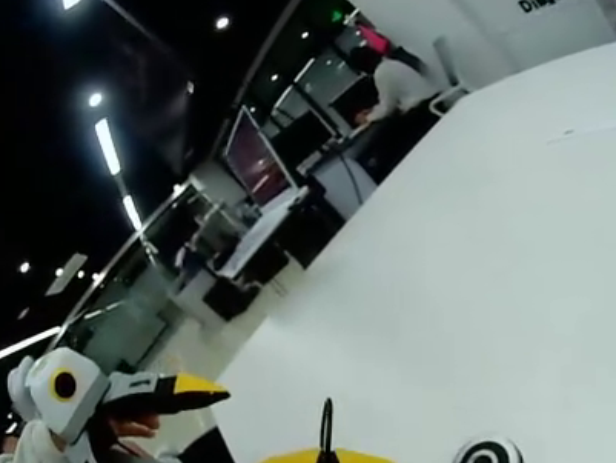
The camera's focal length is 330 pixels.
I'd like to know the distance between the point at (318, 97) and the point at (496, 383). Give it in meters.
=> The Euclidean distance from the point at (318, 97) to the point at (496, 383) measures 4.26 m.
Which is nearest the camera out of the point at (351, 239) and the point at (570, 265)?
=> Between the point at (351, 239) and the point at (570, 265), the one closer to the camera is the point at (570, 265).
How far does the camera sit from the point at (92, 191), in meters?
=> The range from the camera to the point at (92, 191) is 3.56 m.
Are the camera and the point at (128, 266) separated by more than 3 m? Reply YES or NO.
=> YES
